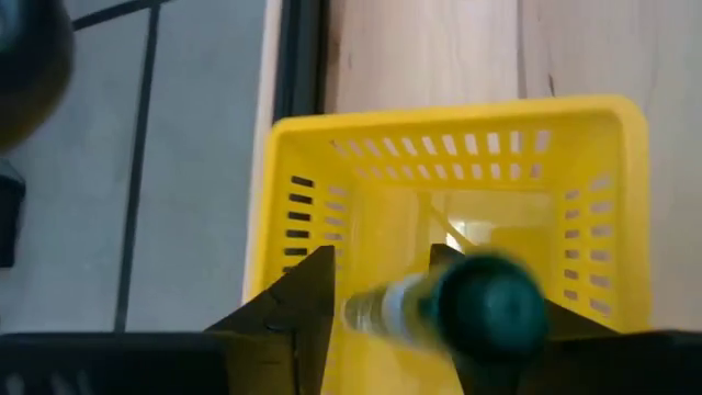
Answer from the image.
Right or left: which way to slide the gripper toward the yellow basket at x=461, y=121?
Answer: Right
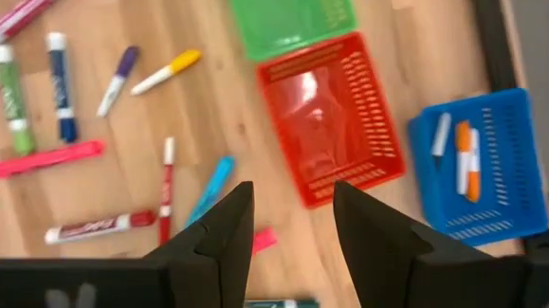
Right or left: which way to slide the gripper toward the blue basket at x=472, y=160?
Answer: Right
